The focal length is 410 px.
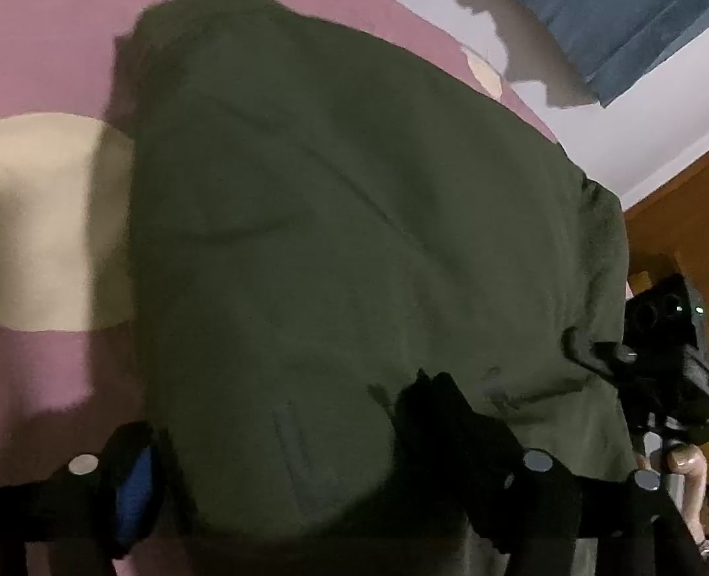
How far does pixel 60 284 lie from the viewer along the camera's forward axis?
100mm

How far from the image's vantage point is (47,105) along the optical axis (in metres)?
0.114

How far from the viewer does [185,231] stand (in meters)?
0.093

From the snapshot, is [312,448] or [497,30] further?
[497,30]

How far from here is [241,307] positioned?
0.088 metres

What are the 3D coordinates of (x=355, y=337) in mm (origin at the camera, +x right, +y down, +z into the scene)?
(0, 13, 104)

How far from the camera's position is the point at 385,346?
0.110 meters

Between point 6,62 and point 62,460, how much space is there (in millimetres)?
160

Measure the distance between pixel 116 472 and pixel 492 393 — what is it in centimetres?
12.6

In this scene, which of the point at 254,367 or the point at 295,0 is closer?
the point at 254,367

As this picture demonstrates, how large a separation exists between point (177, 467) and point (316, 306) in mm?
51

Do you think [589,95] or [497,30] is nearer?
[497,30]

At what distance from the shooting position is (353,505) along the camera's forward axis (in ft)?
0.272

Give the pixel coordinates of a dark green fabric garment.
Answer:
(347, 257)

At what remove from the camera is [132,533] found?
58mm

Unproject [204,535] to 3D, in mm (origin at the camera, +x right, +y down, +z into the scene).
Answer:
(-30, 52, 69)

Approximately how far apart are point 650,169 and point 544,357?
2.017 meters

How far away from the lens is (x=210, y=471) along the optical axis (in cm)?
7.4
